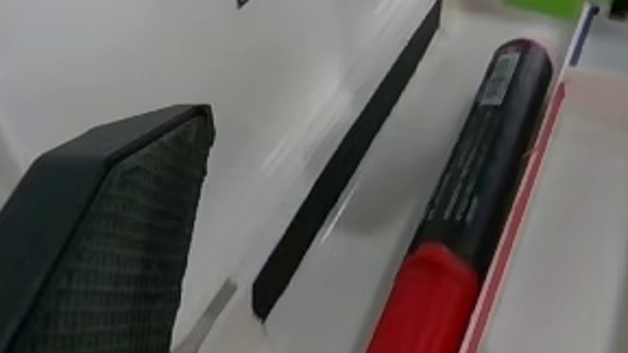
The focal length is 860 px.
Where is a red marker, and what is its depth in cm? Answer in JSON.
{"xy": [426, 319], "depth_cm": 17.4}
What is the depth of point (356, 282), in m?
0.20
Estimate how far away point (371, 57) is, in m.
0.25
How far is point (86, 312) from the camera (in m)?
0.07
